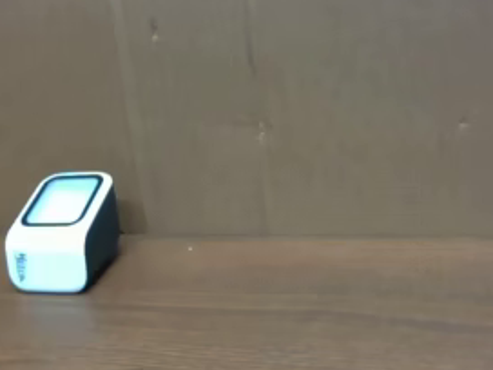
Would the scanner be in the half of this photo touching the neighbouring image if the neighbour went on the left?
yes
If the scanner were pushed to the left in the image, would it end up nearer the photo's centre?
no
